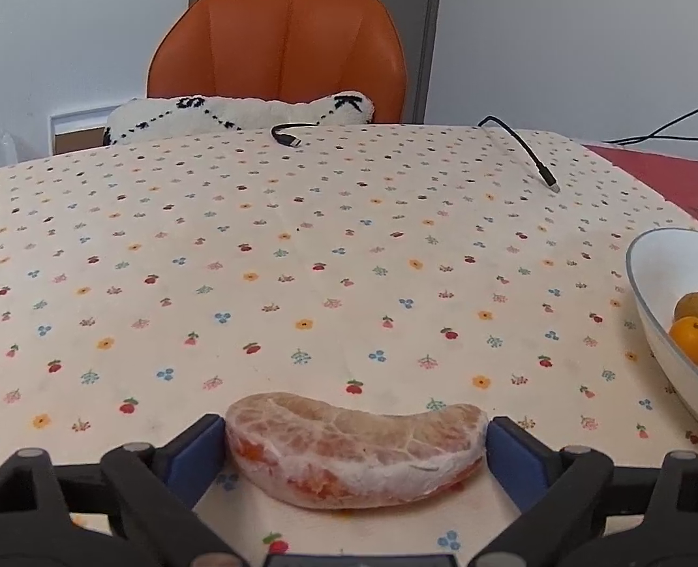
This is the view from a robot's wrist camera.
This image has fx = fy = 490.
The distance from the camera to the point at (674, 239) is 10 in.
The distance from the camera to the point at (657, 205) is 16 in.
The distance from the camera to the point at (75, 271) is 9 in.
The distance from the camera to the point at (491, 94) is 56 in.
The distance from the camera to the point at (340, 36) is 32 in.
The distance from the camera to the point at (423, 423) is 6 in.
